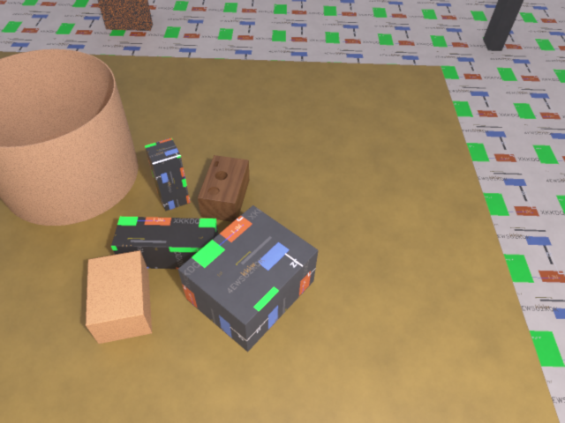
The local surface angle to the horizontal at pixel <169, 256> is 90°.
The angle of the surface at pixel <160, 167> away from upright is 0°.
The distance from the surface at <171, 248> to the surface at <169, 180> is 12.9 cm.
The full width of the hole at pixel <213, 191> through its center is 1.9 cm.
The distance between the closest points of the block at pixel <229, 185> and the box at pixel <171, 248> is 4.4 cm.
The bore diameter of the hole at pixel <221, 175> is 2.2 cm.
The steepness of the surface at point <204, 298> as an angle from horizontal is 90°.
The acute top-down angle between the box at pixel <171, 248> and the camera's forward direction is 89°.
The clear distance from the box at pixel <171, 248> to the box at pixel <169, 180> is 6.1 cm.
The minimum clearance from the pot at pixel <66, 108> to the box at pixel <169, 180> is 5.0 cm.
